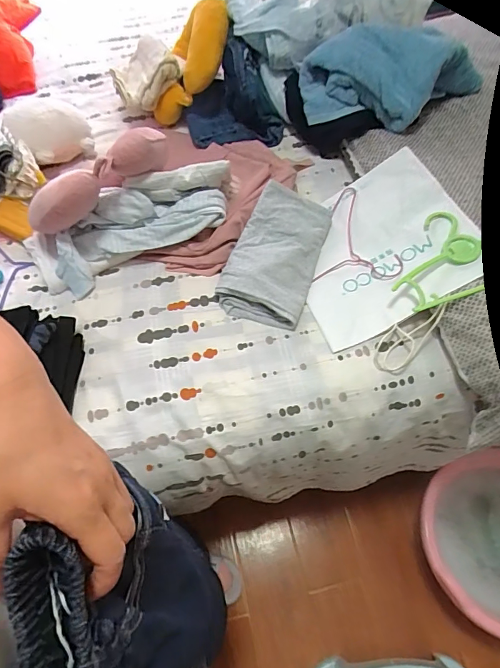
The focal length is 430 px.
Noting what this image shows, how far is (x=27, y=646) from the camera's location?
20.7cm

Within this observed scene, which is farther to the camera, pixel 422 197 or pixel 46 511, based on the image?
pixel 422 197

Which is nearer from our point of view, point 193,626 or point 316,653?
point 193,626

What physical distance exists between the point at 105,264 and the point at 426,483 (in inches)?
36.44

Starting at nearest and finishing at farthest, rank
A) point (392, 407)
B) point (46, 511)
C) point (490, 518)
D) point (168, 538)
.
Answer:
point (46, 511)
point (168, 538)
point (392, 407)
point (490, 518)

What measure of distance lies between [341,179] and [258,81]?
0.366 metres

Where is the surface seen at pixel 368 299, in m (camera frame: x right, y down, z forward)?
(0.216, -0.063, 0.775)

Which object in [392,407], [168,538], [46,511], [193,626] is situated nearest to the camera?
[46,511]

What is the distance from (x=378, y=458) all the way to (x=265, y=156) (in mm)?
694

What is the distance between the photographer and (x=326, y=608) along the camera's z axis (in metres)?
1.045

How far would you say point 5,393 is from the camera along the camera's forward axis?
0.745 feet

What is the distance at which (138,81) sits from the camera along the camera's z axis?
1.046 meters

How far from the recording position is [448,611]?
1.017 m

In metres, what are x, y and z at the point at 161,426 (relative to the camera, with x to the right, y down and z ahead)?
(-0.141, 0.146, 0.676)

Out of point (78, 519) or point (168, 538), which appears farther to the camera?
point (168, 538)

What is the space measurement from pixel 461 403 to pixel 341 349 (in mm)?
228

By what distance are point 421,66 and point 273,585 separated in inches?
50.95

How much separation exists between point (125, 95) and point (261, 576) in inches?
48.26

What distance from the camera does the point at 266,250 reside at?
2.606ft

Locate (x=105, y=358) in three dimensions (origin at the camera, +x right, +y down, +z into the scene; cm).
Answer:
(-24.9, 4.2, 73.5)

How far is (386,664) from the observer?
2.854ft

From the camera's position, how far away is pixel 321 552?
110.9 cm

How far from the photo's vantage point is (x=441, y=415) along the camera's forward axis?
74.9cm
